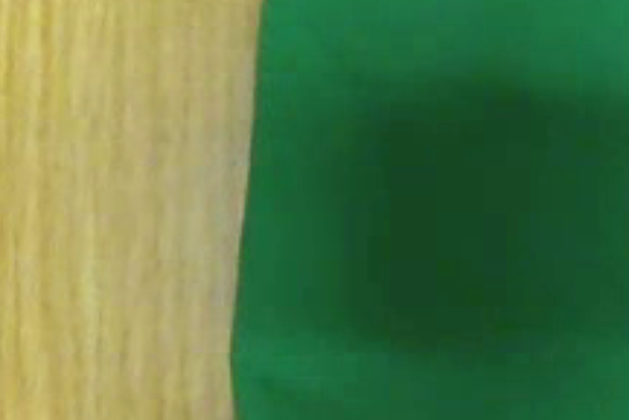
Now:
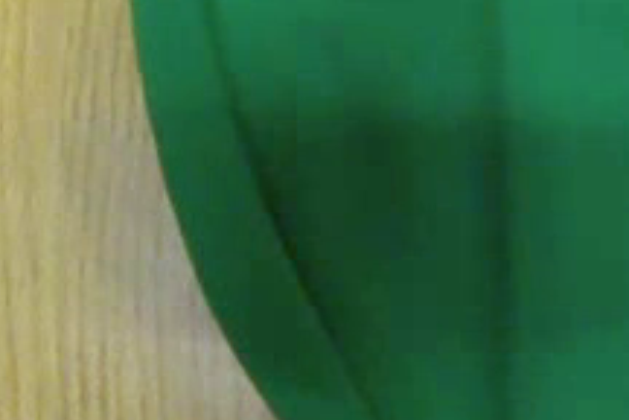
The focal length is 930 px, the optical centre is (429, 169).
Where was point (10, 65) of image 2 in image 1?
[244, 32]
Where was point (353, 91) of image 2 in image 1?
[614, 72]
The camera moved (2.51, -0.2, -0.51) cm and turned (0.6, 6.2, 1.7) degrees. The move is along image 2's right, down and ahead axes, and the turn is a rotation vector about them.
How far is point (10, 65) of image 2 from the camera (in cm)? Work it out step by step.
Match in image 1: (244, 32)
Lens distortion: too large to triangulate
Estimated depth ≈ 14.4 cm
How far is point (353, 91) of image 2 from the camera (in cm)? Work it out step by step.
Match in image 1: (614, 72)
Lens distortion: too large to triangulate
Estimated depth ≈ 15.0 cm
